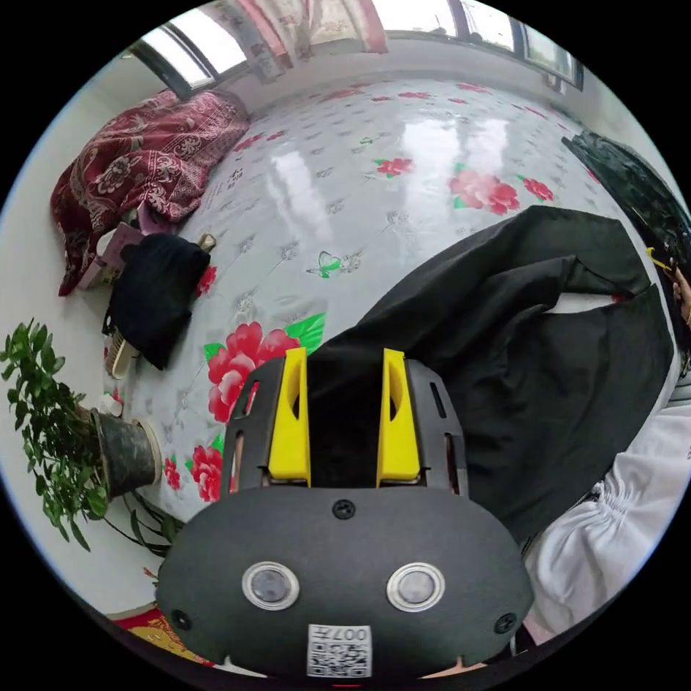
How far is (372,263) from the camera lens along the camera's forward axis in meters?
0.274

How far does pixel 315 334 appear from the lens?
27.1cm

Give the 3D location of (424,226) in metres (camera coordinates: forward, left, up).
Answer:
(0.268, -0.118, 0.179)

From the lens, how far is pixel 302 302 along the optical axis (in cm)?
28.8

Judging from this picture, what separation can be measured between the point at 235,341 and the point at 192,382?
133 mm

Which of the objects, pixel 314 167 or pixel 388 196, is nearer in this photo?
pixel 388 196

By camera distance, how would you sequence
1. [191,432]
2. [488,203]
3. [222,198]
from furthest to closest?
[222,198]
[191,432]
[488,203]

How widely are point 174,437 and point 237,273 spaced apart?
14.30 inches

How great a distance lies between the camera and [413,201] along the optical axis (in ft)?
0.931

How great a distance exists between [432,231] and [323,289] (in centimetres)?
18.5

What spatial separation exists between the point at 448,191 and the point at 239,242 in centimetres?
41.0

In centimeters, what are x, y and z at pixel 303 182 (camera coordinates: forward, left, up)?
(36.1, 9.2, 35.4)

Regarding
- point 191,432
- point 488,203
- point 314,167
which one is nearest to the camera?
point 488,203

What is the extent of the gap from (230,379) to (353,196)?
1.236 feet

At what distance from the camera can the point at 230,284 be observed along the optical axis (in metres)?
0.338

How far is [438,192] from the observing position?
0.277 m

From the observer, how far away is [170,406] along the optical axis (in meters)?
0.331

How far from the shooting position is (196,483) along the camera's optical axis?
281 millimetres

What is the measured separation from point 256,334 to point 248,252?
0.568 ft

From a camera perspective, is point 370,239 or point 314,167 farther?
point 314,167

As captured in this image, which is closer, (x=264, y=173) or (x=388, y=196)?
(x=388, y=196)

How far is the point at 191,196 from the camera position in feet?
1.552

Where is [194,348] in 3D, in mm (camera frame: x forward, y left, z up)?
(333, 288, -5)
